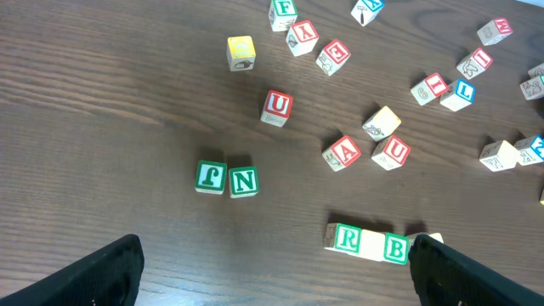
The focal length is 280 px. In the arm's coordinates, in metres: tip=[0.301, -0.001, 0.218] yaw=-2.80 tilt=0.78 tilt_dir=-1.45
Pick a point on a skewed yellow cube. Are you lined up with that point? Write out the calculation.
Skewed yellow cube: at (240, 49)
Spot straight below the gripper: (227, 241)
Error right in the image ≈ 0.000 m
Error up in the image ≈ 0.225 m
Image right, in the arm's axes = (cos(yaw), sin(yaw)) = (cos(-2.80), sin(-2.80)) = (-0.942, -0.335)
Image up, in the arm's axes = (-sin(yaw), cos(yaw)) = (0.335, -0.942)
Move = error right * image right + error up * image up = 0.000 * (-0.942, -0.335) + 0.225 * (0.335, -0.942) = (0.075, -0.212) m
Target = tip + move = (0.301, -0.001) + (0.075, -0.212) = (0.376, -0.213) m
Distance to move = sqrt(0.075^2 + (-0.212)^2) = 0.225 m
Lined up (within 0.02 m)? 0.225 >= 0.02, so no
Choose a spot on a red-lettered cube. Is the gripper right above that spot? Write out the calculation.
Red-lettered cube: at (342, 153)
Spot straight below the gripper: (227, 241)
Error right in the image ≈ 0.128 m
Error up in the image ≈ 0.102 m
Image right, in the arm's axes = (cos(yaw), sin(yaw)) = (cos(-2.80), sin(-2.80)) = (-0.942, -0.335)
Image up, in the arm's axes = (-sin(yaw), cos(yaw)) = (0.335, -0.942)
Move = error right * image right + error up * image up = 0.128 * (-0.942, -0.335) + 0.102 * (0.335, -0.942) = (-0.086, -0.139) m
Target = tip + move = (0.301, -0.001) + (-0.086, -0.139) = (0.215, -0.140) m
Distance to move = sqrt((-0.086)^2 + (-0.139)^2) = 0.163 m
Lined up (within 0.02 m)? 0.163 >= 0.02, so no
